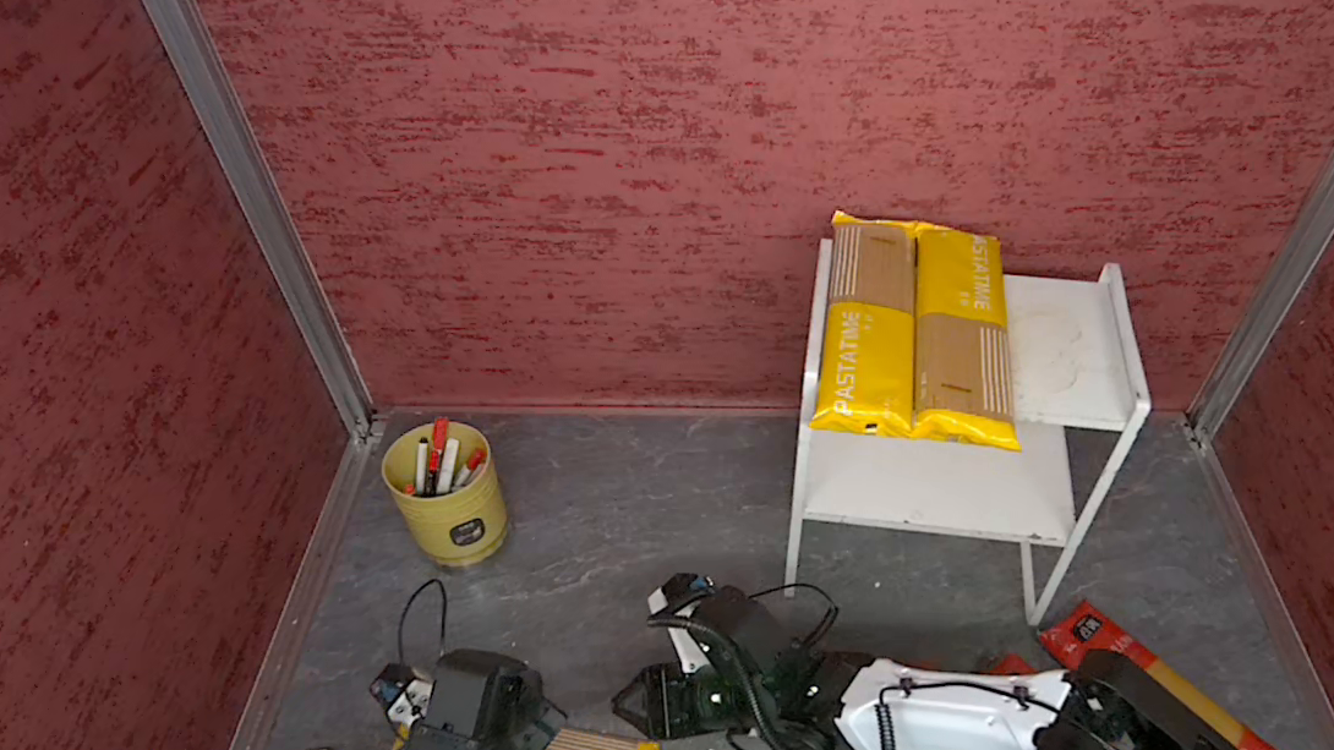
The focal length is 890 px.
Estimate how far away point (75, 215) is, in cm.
73.8
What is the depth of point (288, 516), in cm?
109.8
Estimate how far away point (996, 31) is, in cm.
85.9
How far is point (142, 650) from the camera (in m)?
0.827
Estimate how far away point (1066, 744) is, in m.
0.502
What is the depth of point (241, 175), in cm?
96.1
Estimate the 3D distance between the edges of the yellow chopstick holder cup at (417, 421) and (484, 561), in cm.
17.7
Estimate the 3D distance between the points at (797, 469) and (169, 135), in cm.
69.9
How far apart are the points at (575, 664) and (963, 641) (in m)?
0.441
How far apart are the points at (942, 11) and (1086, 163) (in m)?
0.247
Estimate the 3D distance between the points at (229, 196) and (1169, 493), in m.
1.185
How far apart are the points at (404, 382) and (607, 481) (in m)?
0.334
